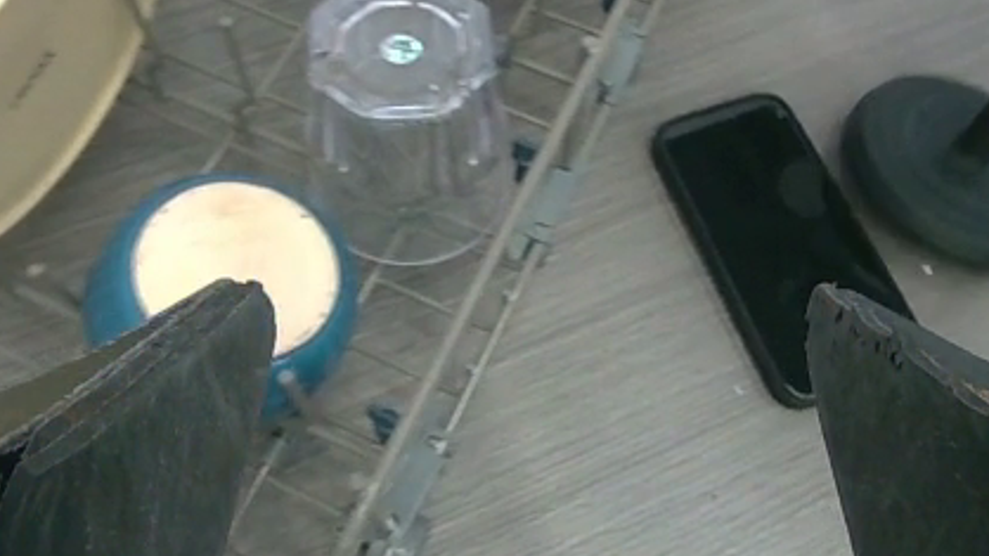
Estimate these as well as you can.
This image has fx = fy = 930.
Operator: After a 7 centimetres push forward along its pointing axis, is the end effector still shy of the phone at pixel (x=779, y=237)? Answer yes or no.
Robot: yes
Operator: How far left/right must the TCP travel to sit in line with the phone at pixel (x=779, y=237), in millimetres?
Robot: It comes to 107 millimetres to the right.
